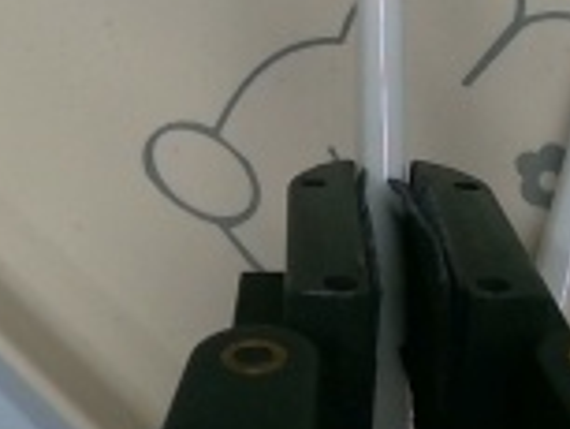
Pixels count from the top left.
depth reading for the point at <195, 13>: 5.7 inches
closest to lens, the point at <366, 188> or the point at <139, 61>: The point at <366, 188>
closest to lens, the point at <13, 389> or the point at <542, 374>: The point at <542, 374>
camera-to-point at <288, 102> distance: 5.6 inches
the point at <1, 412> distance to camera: 5.4 inches
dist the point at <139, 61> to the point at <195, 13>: 0.5 inches
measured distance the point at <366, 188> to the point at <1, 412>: 2.9 inches
